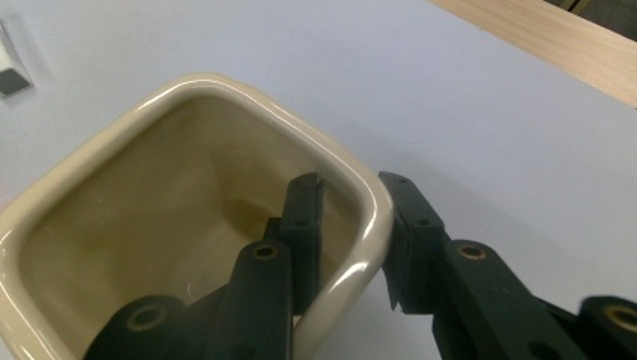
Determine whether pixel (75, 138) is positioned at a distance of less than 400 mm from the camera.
yes
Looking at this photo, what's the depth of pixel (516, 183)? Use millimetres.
203
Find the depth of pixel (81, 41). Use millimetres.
253
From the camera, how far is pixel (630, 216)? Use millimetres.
193
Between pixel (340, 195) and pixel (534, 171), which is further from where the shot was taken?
pixel (534, 171)
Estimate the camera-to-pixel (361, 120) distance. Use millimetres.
222
